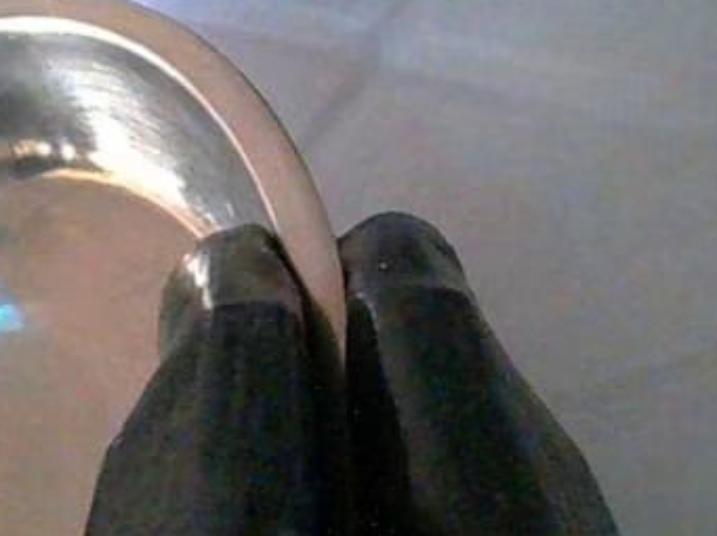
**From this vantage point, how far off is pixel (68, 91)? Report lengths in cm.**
13.5 cm.

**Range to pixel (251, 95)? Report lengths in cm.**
I'd estimate 10.0 cm.

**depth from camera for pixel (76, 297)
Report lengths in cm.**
Close to 14.5 cm.

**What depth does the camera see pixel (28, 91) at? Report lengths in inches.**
Somewhere near 5.5 in.

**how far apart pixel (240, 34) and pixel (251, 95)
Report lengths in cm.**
approx 10.5 cm

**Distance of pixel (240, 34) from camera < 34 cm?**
Yes

